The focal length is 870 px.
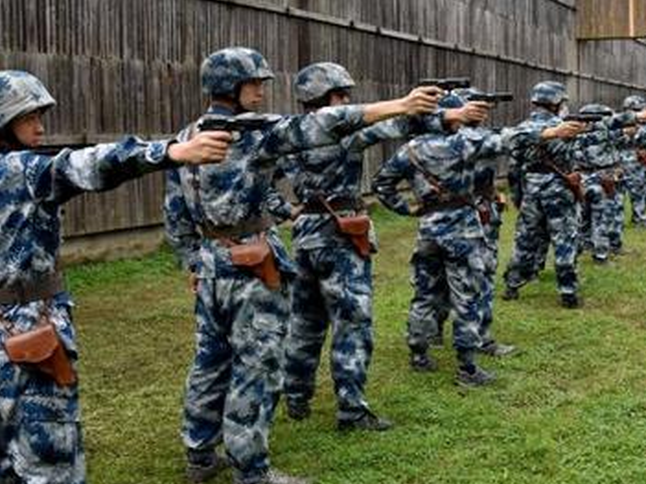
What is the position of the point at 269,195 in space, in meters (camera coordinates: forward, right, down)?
(4.93, -0.30, -0.26)

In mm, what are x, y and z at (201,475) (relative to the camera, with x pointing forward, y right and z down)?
(4676, -646, 1240)

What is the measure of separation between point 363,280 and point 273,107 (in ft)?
29.8

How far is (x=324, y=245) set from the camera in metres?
5.52

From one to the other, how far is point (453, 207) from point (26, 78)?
3.70 metres

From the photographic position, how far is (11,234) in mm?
3258

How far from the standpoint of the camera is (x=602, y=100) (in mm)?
30841

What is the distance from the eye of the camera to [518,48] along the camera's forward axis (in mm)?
23742

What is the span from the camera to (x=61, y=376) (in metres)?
3.23

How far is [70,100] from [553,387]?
7.03 metres

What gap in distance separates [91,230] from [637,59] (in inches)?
1175

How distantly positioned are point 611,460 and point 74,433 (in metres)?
2.97

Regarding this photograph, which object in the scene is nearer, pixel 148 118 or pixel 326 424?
pixel 326 424

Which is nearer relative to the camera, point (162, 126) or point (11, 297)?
point (11, 297)

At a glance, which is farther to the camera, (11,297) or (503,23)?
(503,23)

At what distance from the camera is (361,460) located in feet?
16.1

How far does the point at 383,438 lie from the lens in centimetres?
524

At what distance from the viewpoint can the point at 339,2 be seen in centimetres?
1568

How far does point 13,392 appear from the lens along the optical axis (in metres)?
3.20

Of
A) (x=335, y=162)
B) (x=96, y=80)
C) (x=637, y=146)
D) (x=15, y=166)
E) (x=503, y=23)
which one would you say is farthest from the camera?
(x=503, y=23)

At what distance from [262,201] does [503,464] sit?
1.95m

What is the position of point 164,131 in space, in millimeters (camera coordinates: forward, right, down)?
(12081, -2217, -1548)

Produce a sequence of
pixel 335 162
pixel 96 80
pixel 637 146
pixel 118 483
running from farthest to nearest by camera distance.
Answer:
pixel 637 146, pixel 96 80, pixel 335 162, pixel 118 483
